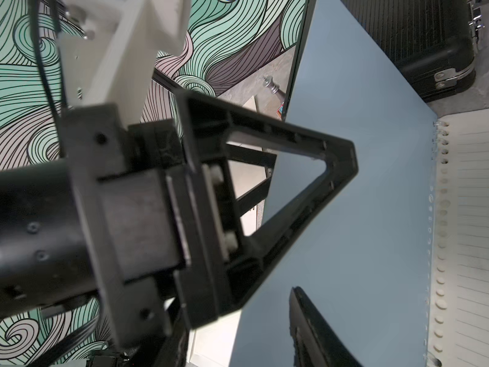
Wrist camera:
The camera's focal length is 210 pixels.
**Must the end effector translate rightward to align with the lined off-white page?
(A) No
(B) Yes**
B

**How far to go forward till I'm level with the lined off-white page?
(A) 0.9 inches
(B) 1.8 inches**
B

